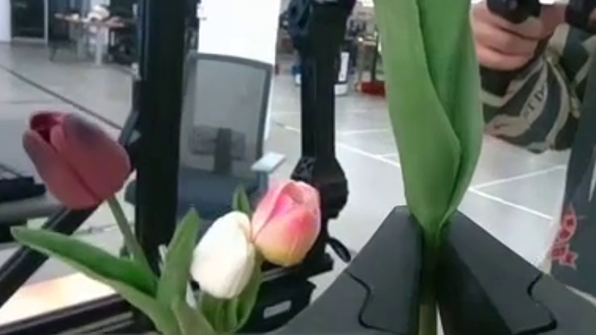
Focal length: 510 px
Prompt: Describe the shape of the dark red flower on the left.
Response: It is a rounded, cup-like tulip bloom with overlapping petals.

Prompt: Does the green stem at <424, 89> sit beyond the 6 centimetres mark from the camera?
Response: Yes.

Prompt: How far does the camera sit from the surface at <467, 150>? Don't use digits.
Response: Ten centimetres.

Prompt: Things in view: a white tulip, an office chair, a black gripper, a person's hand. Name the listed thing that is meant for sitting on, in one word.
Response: Chair

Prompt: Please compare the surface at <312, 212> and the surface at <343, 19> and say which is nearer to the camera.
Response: The surface at <312, 212>.

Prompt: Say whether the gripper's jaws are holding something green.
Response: Yes, they are.

